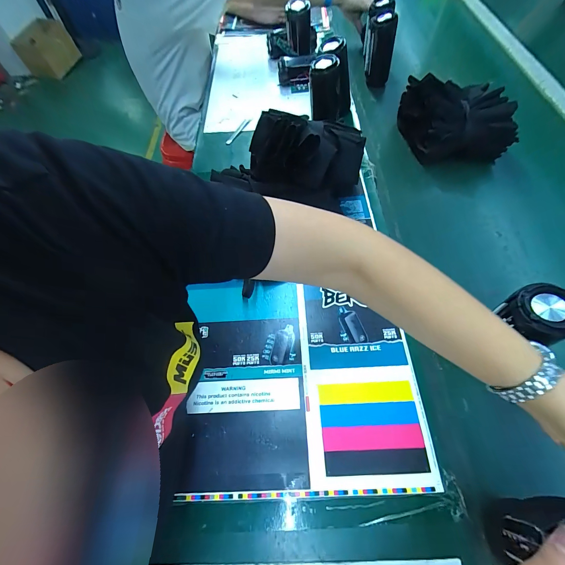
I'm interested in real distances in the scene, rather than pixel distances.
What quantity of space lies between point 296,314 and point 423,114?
1.603ft

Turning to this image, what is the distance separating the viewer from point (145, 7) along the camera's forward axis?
2.347 ft

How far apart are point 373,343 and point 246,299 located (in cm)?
20.9

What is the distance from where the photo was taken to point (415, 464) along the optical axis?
1.135 ft

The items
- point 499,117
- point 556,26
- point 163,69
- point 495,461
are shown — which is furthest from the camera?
point 556,26

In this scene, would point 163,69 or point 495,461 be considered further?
point 163,69

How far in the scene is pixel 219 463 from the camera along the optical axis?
1.169 ft

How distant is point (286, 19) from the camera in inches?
28.06

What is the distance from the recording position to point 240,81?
0.75m

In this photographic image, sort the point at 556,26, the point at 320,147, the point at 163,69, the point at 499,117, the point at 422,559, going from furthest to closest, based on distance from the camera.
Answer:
the point at 556,26, the point at 163,69, the point at 499,117, the point at 320,147, the point at 422,559

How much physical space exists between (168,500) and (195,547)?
5.7cm

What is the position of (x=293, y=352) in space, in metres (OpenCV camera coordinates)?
(0.016, 0.104, 0.422)

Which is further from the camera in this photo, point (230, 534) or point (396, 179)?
point (396, 179)

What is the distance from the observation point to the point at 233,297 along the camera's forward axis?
47.1cm

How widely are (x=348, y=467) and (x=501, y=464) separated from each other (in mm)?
183

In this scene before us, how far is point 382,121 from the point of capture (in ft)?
2.26

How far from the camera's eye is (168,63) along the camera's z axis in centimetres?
82.4

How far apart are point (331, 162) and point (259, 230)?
0.30 metres

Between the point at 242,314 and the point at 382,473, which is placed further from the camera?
the point at 242,314

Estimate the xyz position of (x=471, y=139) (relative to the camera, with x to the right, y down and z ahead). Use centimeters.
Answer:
(37.1, -28.1, 55.5)

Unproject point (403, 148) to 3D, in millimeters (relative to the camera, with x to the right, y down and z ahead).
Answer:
(273, -301, 637)

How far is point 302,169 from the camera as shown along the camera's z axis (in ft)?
1.52

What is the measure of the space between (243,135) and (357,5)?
465mm
